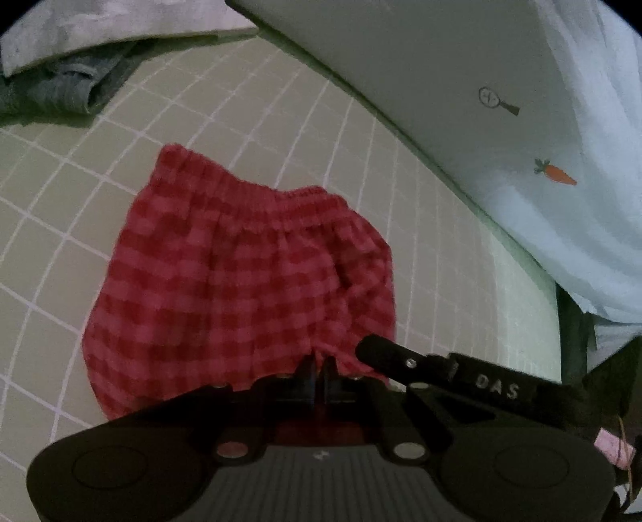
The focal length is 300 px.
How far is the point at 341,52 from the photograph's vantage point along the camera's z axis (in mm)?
275

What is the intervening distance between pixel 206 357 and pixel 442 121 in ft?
1.173

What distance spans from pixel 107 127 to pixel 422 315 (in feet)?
1.006

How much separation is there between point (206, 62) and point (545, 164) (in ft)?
1.354

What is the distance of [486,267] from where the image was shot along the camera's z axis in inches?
14.85

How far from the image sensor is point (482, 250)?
0.385m

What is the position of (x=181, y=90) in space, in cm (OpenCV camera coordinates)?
(-12.0, -16.4, 19.2)

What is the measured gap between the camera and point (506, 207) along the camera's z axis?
1.281 feet

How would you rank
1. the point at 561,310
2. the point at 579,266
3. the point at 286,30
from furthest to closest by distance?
1. the point at 561,310
2. the point at 579,266
3. the point at 286,30

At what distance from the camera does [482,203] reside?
0.406 metres

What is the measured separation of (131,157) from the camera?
0.517 feet

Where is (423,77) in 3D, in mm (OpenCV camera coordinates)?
(114, -234, 264)

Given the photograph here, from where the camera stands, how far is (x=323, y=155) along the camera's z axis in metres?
0.256

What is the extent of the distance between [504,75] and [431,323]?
0.277m

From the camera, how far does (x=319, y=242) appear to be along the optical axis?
0.669 ft

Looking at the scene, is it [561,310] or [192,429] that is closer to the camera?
[192,429]

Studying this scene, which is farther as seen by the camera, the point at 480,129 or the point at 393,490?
the point at 480,129
